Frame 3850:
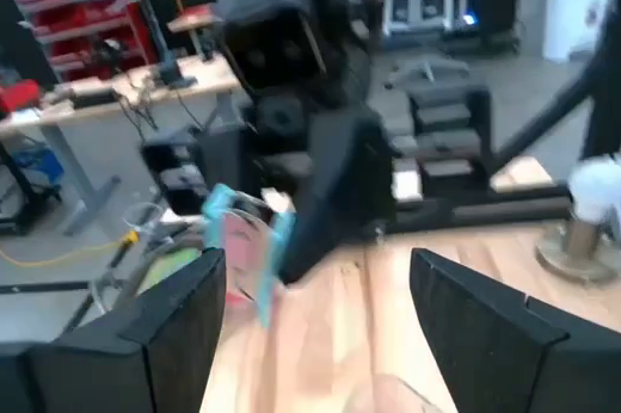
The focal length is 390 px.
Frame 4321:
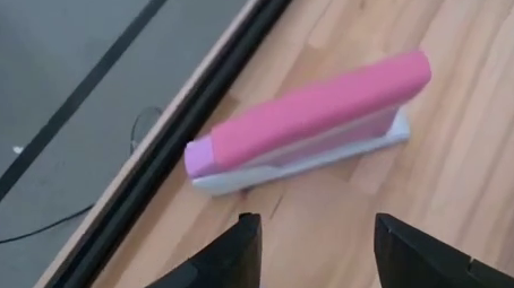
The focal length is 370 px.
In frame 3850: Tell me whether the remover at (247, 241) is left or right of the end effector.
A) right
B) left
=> B
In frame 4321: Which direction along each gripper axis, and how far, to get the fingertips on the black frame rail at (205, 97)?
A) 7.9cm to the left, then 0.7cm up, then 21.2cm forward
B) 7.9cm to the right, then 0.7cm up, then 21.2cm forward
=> A
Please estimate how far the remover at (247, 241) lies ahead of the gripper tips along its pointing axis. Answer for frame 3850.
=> 0.8cm
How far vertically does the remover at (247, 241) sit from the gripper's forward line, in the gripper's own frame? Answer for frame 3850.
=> 0.5cm up
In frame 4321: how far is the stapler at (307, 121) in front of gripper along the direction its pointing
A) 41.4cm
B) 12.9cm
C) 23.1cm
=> B
